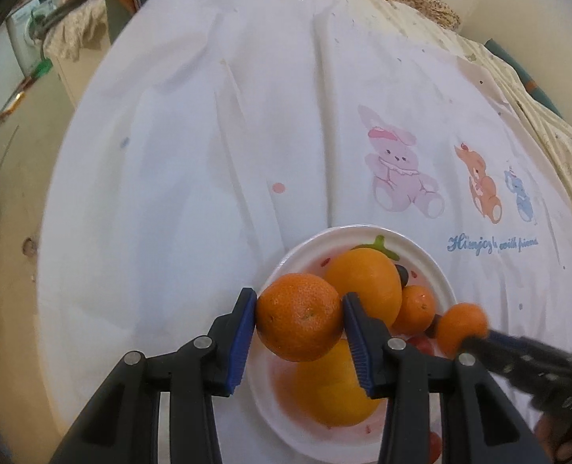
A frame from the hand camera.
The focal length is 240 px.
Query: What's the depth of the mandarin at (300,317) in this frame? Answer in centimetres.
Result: Roughly 10.2 centimetres from the viewpoint.
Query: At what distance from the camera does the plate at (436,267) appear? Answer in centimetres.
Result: Close to 19.9 centimetres.
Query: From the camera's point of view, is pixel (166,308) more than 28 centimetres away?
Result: no
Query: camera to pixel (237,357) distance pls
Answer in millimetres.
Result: Close to 76 millimetres.
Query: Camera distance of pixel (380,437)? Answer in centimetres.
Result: 13.3 centimetres or so.
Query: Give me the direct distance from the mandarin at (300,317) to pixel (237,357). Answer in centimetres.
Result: ~3.6 centimetres
